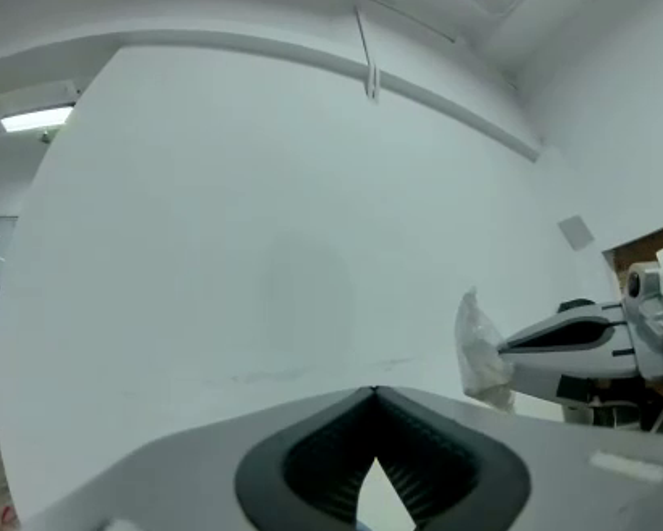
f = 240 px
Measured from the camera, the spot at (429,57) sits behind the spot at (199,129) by 47 centimetres.
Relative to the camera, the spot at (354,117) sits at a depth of 78 centimetres.
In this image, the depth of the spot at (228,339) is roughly 49 centimetres.
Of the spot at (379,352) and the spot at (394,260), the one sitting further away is the spot at (394,260).
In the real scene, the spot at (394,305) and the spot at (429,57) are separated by 143 centimetres, point to point.
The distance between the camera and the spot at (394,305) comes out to 60 centimetres.
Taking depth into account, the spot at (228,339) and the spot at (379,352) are 34 centimetres apart.
